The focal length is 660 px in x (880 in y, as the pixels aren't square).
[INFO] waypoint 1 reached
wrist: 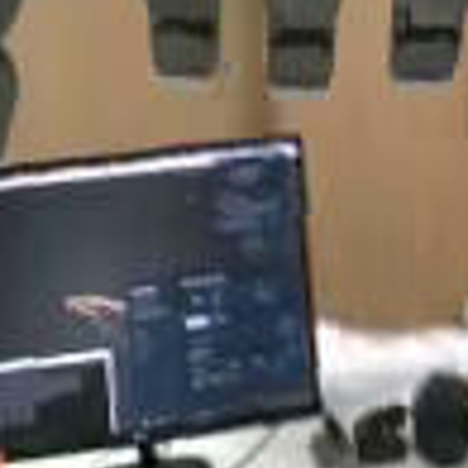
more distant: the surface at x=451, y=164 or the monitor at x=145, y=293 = The surface at x=451, y=164
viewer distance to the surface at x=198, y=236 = 99 centimeters
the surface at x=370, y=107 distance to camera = 257 centimeters
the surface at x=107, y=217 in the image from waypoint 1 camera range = 99 centimeters
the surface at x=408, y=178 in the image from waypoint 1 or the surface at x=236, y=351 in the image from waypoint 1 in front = The surface at x=236, y=351 in the image from waypoint 1
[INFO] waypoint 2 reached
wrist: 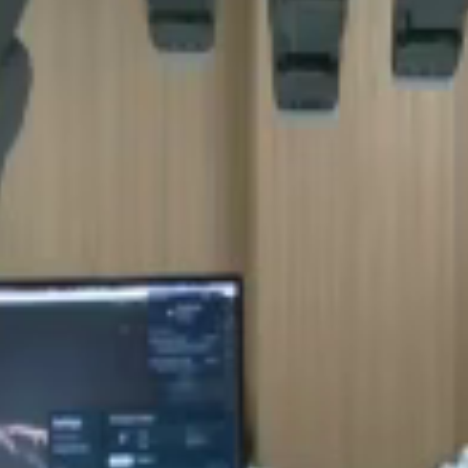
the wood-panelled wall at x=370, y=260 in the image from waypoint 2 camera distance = 258 centimeters
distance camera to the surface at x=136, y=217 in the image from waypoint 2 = 269 centimeters
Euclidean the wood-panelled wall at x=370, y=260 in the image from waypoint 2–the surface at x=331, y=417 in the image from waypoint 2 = 49 centimeters
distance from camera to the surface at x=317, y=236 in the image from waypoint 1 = 255 centimeters
